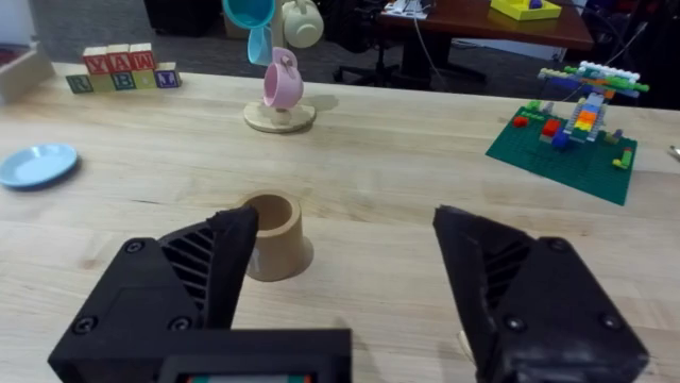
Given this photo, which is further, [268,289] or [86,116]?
[86,116]

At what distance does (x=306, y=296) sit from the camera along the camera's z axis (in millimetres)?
332

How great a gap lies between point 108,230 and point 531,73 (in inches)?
113.06

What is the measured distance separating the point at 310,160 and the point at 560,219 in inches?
11.35

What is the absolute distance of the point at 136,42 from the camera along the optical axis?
2.910 metres

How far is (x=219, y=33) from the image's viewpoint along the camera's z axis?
311.1cm

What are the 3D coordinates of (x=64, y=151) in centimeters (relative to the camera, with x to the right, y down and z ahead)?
(-33.4, -4.1, 46.2)

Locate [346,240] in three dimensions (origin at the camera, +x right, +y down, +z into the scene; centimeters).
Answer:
(0.2, 5.4, 38.1)

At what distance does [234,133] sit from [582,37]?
116.8 centimetres

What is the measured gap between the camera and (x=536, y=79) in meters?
2.615

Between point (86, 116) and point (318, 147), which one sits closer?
point (318, 147)

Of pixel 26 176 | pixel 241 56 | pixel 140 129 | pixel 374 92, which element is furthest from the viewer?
pixel 241 56

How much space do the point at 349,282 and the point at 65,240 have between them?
27.3 centimetres

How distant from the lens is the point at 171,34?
3056mm

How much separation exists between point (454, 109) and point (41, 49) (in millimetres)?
646

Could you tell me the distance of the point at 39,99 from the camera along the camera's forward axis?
1.867 ft

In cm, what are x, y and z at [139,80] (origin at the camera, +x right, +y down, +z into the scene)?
(-31.4, -16.2, 59.5)

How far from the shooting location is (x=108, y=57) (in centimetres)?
56.5

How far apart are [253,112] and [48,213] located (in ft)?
0.870

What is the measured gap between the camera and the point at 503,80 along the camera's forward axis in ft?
8.488

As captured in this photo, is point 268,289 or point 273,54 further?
point 273,54

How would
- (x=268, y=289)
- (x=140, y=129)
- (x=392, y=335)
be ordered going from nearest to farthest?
(x=392, y=335) → (x=268, y=289) → (x=140, y=129)

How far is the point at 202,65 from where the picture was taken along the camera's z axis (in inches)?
104.26
